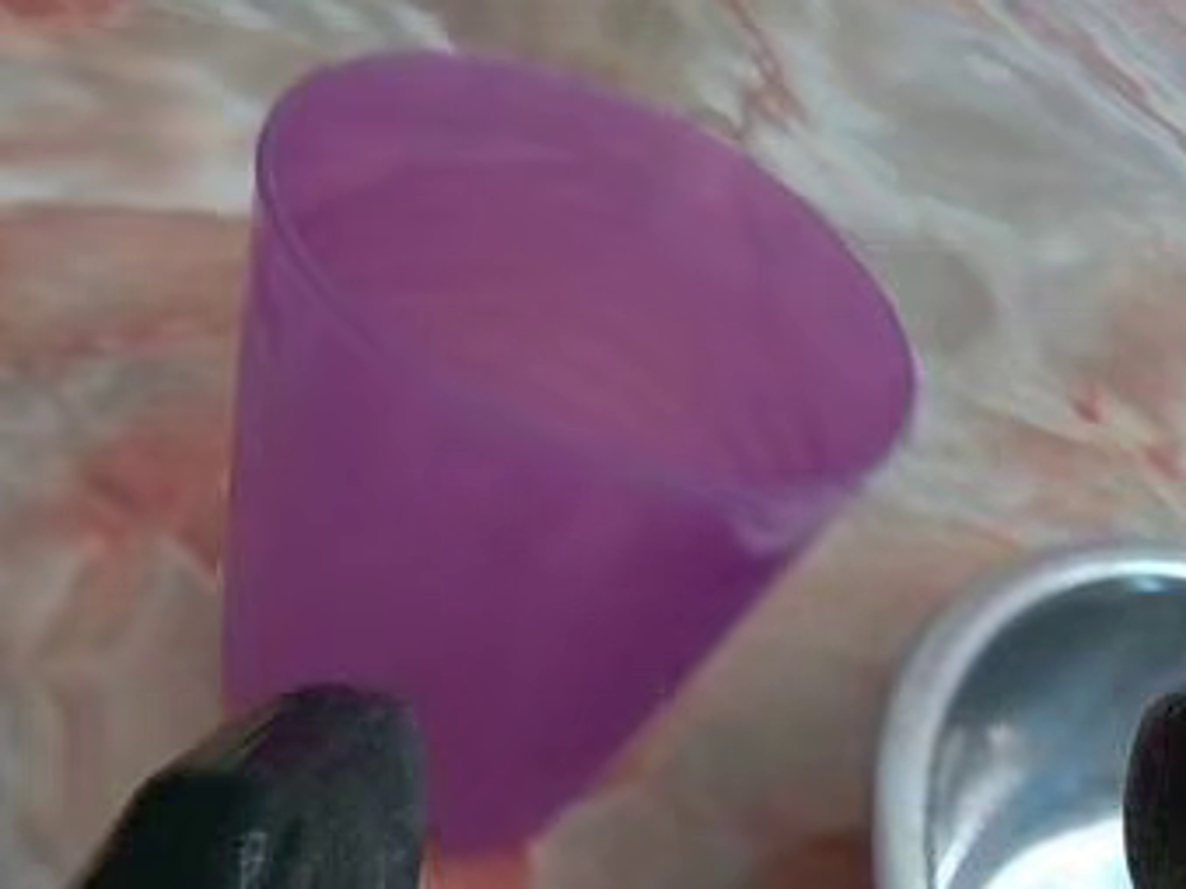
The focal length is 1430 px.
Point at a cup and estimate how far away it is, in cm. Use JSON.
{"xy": [442, 425], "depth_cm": 13.0}
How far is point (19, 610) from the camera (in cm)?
19.0
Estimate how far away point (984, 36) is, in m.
0.53
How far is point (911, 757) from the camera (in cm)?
17.7
